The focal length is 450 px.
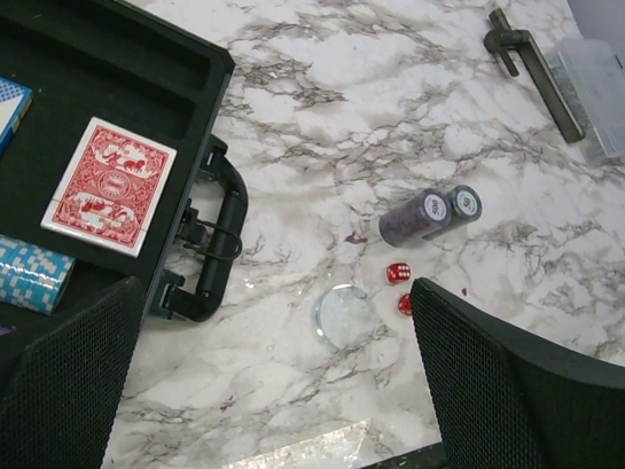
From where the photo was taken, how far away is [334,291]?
43.1 cm

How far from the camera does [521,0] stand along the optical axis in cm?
77.1

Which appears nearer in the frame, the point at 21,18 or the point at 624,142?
the point at 21,18

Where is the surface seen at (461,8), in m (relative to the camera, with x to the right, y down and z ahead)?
(0.227, -0.344, 0.685)

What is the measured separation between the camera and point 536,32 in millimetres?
762

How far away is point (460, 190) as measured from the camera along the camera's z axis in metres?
0.461

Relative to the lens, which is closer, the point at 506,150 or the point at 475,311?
the point at 475,311

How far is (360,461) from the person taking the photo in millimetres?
398

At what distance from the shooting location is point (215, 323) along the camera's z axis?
0.377m

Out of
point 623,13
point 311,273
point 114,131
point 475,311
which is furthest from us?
point 623,13

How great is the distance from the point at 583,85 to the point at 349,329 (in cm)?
56.9

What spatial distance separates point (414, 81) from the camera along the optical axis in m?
0.584

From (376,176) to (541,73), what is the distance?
0.386 meters

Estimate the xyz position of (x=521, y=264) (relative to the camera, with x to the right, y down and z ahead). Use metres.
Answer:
(0.260, 0.037, 0.568)

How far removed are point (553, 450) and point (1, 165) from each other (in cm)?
34.0

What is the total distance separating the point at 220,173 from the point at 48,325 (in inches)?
11.41

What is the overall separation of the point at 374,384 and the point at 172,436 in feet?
0.616

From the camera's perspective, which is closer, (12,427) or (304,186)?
(12,427)

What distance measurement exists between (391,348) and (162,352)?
21.9 centimetres

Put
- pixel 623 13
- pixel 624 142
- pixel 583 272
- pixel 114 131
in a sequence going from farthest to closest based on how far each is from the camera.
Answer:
pixel 623 13 > pixel 624 142 > pixel 583 272 > pixel 114 131

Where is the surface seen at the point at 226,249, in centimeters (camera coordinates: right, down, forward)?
(-7.3, 1.3, 37.8)

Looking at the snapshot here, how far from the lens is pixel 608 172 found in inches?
28.47

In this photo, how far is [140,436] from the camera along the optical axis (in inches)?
12.89
